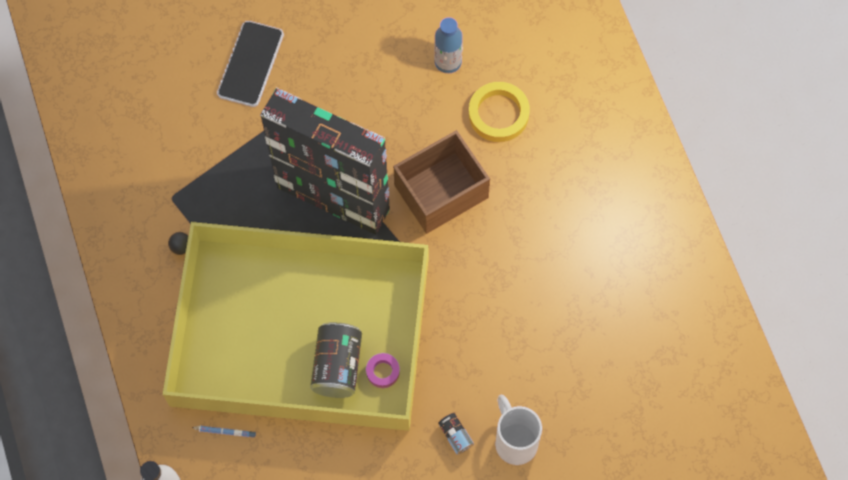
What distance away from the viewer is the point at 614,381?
278.2 cm

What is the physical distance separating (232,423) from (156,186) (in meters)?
0.449

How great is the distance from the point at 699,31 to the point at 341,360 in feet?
4.814

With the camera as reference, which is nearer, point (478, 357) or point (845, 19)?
point (478, 357)

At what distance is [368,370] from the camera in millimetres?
2769

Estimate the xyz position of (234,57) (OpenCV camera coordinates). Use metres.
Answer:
(-0.339, -0.326, 2.989)

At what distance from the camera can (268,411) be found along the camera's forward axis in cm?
273.3

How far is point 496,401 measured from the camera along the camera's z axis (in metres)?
2.771

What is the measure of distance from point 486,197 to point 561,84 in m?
0.260

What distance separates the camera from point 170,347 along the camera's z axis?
8.954 feet

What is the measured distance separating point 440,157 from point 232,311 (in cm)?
44.7

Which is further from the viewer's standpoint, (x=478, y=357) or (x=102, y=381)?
(x=102, y=381)

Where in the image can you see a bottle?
(448, 46)

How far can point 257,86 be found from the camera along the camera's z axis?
2968 millimetres

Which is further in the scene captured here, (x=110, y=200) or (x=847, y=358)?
(x=847, y=358)

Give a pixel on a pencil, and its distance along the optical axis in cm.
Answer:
[225, 431], 274.7 cm

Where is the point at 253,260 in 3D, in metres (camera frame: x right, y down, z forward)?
(-0.291, 0.035, 2.858)

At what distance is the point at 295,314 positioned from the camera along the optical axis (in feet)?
9.264

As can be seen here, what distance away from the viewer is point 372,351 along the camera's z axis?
2800 mm
